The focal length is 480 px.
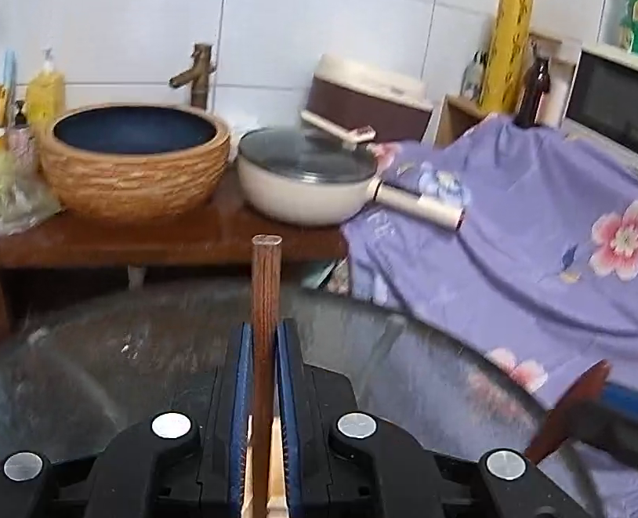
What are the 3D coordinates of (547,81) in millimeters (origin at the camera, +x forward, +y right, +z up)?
(1065, 592, 428)

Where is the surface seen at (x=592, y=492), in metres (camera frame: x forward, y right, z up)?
(0.472, 0.342, -0.293)

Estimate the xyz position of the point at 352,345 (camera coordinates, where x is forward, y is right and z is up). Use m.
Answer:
(0.667, 0.048, -0.122)

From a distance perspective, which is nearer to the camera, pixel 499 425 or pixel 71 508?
pixel 71 508

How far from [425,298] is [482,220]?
195mm

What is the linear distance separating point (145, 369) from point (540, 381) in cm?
68.2

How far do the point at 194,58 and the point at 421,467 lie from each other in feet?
3.509

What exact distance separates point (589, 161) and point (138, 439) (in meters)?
1.114

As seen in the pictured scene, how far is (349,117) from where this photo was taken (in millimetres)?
1032

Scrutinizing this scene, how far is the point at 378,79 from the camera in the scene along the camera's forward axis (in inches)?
41.02

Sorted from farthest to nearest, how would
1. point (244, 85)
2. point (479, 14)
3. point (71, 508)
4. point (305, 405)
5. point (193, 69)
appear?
point (479, 14) > point (244, 85) > point (193, 69) > point (305, 405) > point (71, 508)

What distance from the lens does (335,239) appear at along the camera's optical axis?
3.044 ft

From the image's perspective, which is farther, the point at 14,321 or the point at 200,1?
the point at 200,1

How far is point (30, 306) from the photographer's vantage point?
878 mm

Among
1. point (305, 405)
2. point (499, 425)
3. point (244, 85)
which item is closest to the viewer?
point (305, 405)

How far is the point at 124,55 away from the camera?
99.5 centimetres

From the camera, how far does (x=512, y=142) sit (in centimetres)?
111.2

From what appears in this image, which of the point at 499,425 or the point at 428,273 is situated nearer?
the point at 499,425

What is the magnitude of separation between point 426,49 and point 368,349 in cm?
96.6

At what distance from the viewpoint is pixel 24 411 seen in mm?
449

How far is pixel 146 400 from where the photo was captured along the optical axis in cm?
51.4

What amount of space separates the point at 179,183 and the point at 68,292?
0.376 m

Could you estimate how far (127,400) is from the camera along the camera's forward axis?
50.9cm
